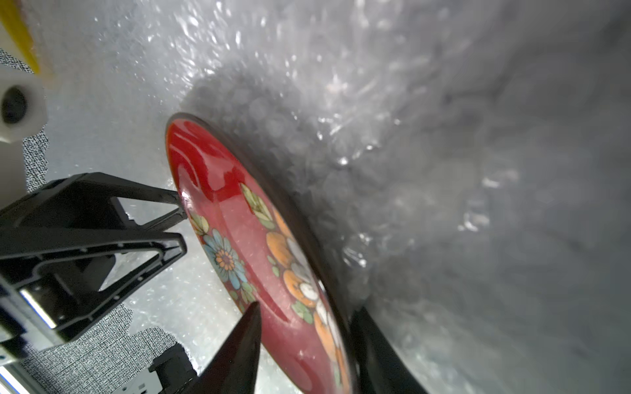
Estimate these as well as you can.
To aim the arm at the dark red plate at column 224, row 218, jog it 53 mm left and 13 mm up.
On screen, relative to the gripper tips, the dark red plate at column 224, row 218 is higher.
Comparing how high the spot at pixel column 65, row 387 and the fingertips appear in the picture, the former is lower.
